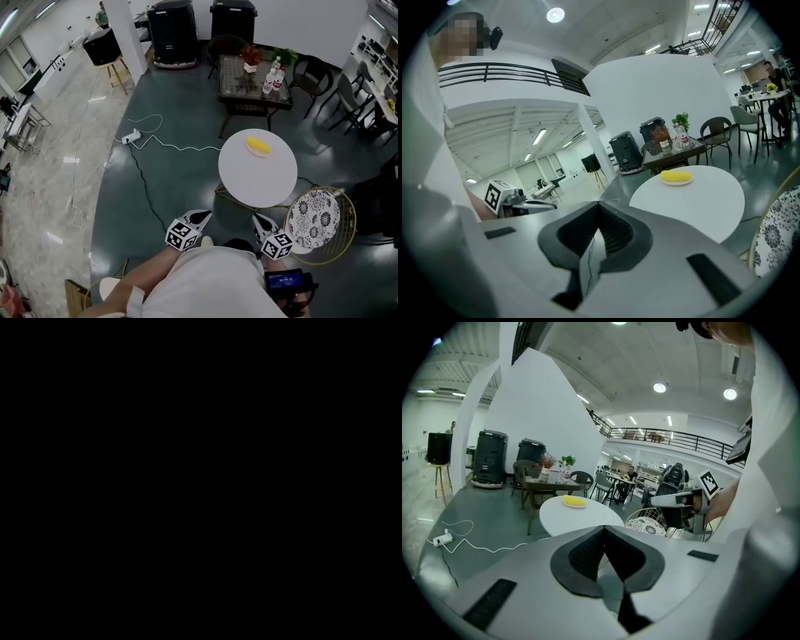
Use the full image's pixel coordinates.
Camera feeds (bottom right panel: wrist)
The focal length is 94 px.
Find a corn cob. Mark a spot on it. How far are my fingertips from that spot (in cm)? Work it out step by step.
Where the fingertips would meet: at (608, 522), depth ~ 11.0 cm
Corn cob: at (575, 500), depth ~ 60.0 cm
Forward = object depth - fingertip depth = 60.0 - 11.0 = 49.0 cm
Right of the fingertips ~ -18.6 cm
Down from the fingertips ~ 8.4 cm
Distance = sqrt(forward**2 + right**2 + down**2) = sqrt(49.0**2 + (-18.6)**2 + 8.4**2) = 53.1 cm
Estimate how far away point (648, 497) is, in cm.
186.4
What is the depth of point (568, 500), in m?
0.570
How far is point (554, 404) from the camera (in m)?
2.045
